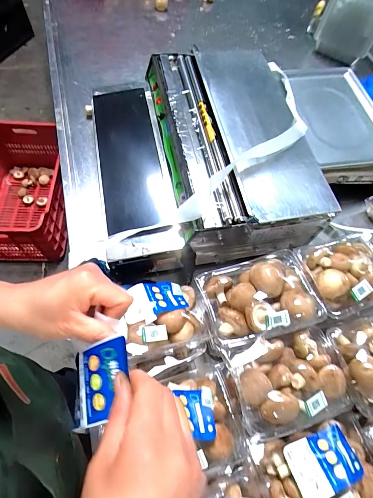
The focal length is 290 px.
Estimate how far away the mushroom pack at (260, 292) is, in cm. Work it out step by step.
Edge pixels: (211, 331), (320, 300)
Physical span ≈ 17.9 cm
Span in pixels = √((320 − 211)² + (331 − 300)²) = 113 px
Depth = focal length × physical span / span in pixels = 290 × 17.9 / 113 = 45.9 cm
